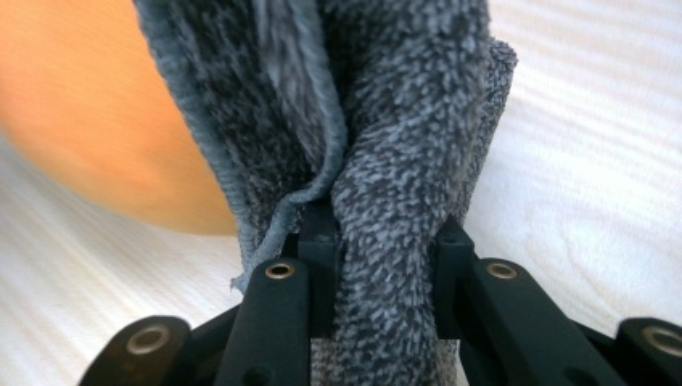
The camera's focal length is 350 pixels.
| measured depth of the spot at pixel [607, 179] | 139 mm |
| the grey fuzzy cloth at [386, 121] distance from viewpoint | 72 mm |
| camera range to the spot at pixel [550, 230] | 136 mm |
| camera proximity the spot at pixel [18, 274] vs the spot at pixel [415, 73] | the spot at pixel [415, 73] |
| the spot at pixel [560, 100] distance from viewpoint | 153 mm |
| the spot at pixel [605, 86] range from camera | 152 mm |
